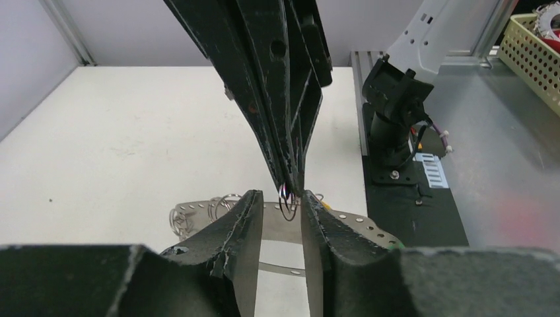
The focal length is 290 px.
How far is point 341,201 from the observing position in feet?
1.440

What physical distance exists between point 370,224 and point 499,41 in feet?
1.786

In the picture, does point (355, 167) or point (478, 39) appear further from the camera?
point (478, 39)

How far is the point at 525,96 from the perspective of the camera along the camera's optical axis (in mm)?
558

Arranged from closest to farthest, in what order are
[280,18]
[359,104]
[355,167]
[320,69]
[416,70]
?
1. [280,18]
2. [320,69]
3. [416,70]
4. [355,167]
5. [359,104]

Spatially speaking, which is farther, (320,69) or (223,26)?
(320,69)

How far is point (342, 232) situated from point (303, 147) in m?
0.100

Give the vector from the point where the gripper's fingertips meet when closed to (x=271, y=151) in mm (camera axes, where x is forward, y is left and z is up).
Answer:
(14, 5, 23)

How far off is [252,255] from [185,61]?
751 millimetres

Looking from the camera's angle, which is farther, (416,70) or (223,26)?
(416,70)

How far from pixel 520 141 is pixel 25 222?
32.64 inches

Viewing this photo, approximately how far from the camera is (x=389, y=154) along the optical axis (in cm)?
47.2

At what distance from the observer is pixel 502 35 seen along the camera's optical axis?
614mm

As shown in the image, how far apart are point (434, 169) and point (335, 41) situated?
1.285 ft

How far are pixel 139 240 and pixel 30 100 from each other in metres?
0.467

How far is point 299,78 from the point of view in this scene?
18.1 cm

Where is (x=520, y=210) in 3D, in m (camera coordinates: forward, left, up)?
(0.403, -0.338, -0.072)

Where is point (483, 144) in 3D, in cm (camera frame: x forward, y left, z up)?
(48.9, -34.3, 2.7)

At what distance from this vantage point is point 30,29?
2.023 ft

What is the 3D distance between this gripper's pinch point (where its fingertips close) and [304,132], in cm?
5.5

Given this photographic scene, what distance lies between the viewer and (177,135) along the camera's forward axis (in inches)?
21.13

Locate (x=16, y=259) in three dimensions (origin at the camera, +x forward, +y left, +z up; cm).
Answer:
(3.3, 3.1, -1.2)

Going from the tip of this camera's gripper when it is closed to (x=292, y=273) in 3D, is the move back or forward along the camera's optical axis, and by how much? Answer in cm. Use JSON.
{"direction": "forward", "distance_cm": 22.4}

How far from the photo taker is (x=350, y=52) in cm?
70.3

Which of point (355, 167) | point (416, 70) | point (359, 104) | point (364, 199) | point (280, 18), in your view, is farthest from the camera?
point (359, 104)

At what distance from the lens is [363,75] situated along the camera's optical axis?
635 millimetres

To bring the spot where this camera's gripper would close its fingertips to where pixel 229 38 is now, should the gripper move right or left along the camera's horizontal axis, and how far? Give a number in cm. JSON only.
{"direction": "left", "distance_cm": 2.7}
